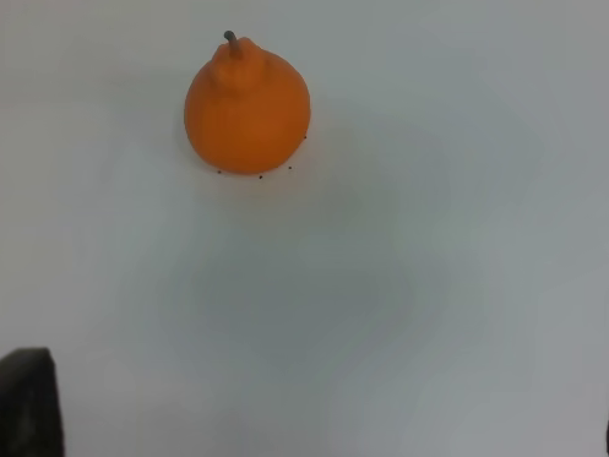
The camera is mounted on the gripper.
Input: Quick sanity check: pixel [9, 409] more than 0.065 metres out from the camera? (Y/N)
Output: Y
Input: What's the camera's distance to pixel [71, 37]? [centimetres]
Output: 60.4 centimetres, roughly.
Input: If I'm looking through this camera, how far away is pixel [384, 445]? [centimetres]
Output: About 38.0 centimetres from the camera.
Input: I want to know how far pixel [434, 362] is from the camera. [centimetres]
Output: Roughly 40.8 centimetres from the viewpoint.
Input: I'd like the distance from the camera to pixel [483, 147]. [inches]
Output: That's 20.0 inches.
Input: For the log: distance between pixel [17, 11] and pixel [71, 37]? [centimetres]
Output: Close to 6.4 centimetres.
